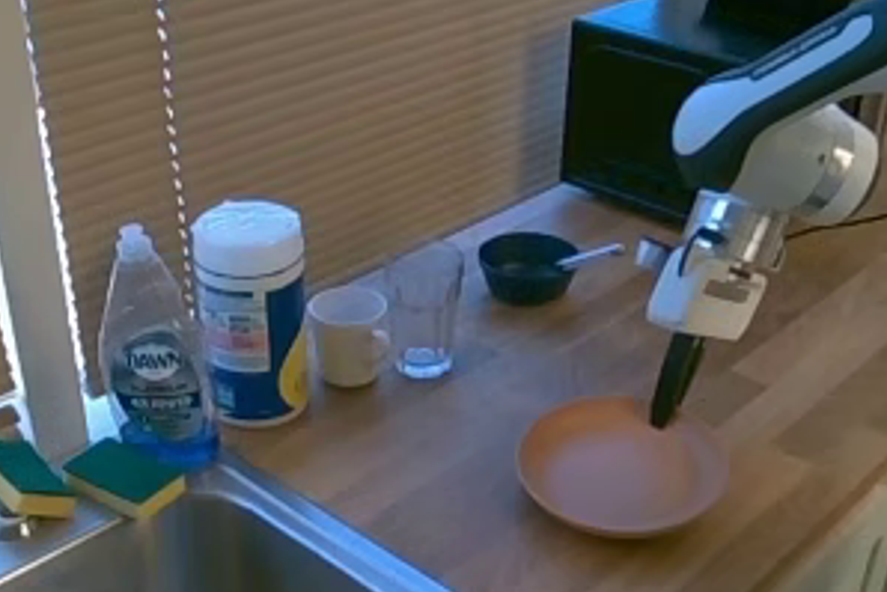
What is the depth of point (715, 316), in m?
1.132
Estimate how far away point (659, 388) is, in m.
1.156
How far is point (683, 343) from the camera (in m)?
1.133
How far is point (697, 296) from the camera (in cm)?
107.7
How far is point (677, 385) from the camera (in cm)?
114.4
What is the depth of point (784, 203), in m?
1.011
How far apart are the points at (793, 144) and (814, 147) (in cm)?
2.0
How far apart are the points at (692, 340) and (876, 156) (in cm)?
23.2
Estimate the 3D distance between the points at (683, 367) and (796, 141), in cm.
25.1
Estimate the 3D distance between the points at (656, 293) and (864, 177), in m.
0.195
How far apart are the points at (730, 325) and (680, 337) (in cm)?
7.5
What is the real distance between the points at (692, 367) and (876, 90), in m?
0.356
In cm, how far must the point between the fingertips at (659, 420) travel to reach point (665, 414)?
1.5
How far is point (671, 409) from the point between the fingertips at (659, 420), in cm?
2.3
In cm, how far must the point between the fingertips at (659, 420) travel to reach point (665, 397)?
2.8
